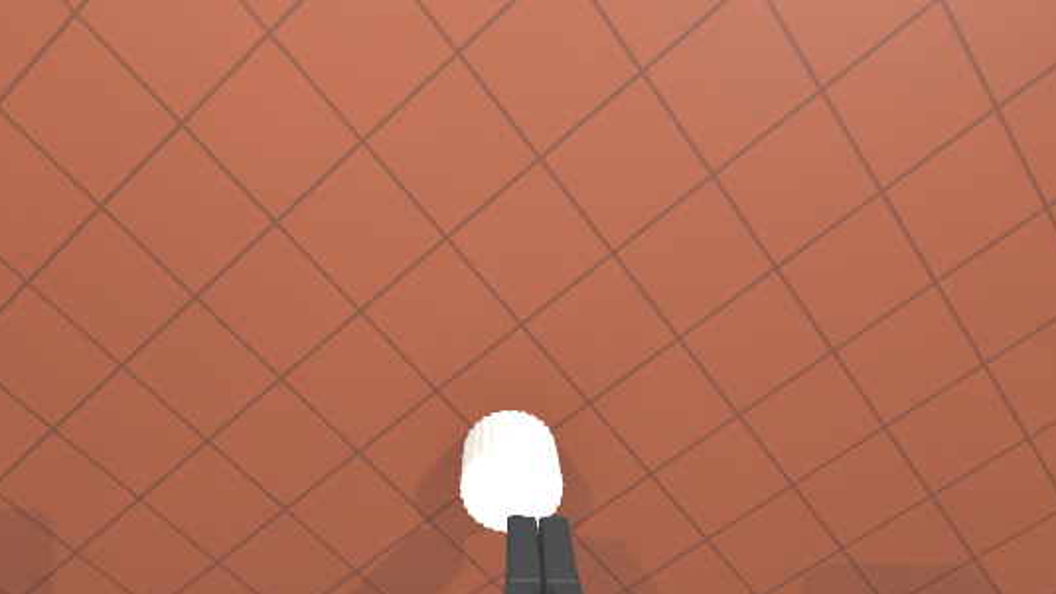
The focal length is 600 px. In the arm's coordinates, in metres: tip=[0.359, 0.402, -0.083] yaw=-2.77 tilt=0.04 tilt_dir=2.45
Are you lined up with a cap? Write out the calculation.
Cap: at (510, 470)
Spot straight below the gripper: (532, 502)
Offset right in the picture ≈ -0.006 m
Offset up in the picture ≈ 0.009 m
Picture right, in the arm's axes = (cos(yaw), sin(yaw)) = (cos(-2.77), sin(-2.77)) = (-0.932, -0.363)
Picture up, in the arm's axes = (-sin(yaw), cos(yaw)) = (0.363, -0.932)
Move = offset right · picture right + offset up · picture up = -0.006 · (-0.932, -0.363) + 0.009 · (0.363, -0.932) = (0.009, -0.006) m
Goal = tip + move = (0.359, 0.402) + (0.009, -0.006) = (0.368, 0.396) m
Length of the move = √(0.009² + (-0.006)²) = 0.011 m
Lined up (within 0.02 m)? 0.011 < 0.02, so yes
